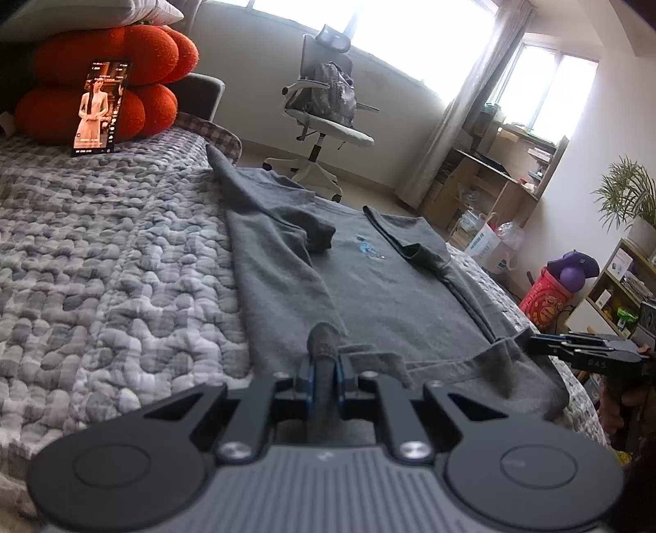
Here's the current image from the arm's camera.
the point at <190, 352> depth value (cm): 16.2
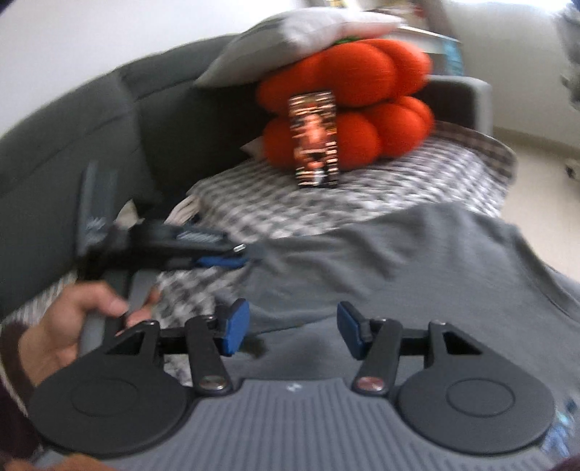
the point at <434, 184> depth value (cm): 38.8
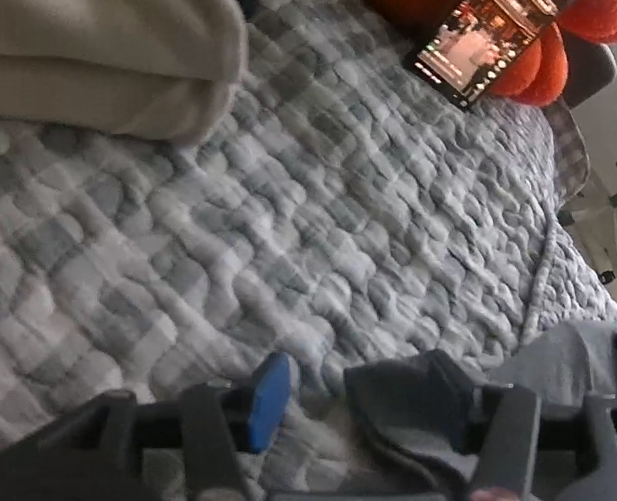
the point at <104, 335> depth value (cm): 14.0
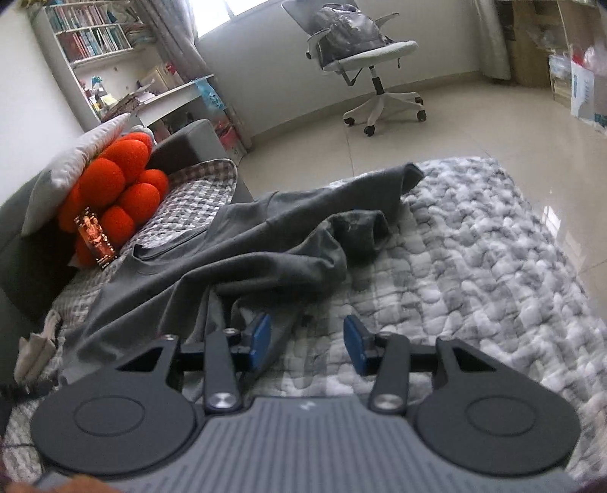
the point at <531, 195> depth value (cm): 71.3
